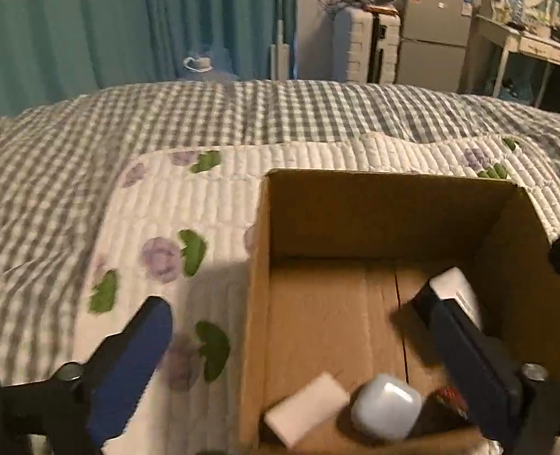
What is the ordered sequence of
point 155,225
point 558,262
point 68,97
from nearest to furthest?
point 558,262 < point 155,225 < point 68,97

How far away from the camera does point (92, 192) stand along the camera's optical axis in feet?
1.113

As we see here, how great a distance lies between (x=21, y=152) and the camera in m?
0.340

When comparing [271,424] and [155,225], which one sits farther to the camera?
[155,225]

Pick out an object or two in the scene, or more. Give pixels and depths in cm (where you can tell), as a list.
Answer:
- grey checked bedspread [8, 204]: 29.2 cm
- small fridge [431, 43]: 149.8 cm
- pale blue earbud case [385, 407]: 22.1 cm
- grey power bank [456, 296]
- white charger block [306, 407]: 19.3 cm
- open cardboard box [259, 271]

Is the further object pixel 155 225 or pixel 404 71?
pixel 404 71

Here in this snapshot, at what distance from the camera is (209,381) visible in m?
0.248

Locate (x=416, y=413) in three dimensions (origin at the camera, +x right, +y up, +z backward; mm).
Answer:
(101, -143, -218)

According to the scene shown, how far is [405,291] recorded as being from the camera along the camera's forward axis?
0.299 metres

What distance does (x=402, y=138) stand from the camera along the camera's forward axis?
435 mm

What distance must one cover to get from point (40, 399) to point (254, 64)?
2270 mm

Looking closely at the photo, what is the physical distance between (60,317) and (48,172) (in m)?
0.212

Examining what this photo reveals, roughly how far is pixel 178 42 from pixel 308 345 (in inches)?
85.43

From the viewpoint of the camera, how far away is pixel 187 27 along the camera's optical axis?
1832 mm

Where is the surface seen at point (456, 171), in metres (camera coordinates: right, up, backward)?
(0.221, 0.068, -0.386)

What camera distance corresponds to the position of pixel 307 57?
1967mm

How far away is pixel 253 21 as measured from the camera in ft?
6.056

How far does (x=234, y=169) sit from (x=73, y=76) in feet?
3.784
